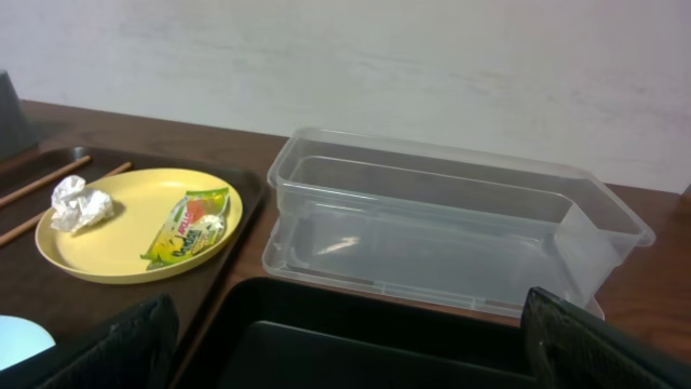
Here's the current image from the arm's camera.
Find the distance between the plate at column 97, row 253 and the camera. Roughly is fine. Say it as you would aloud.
thirty-two centimetres
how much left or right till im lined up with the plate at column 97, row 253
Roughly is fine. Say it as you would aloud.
twenty-three centimetres left
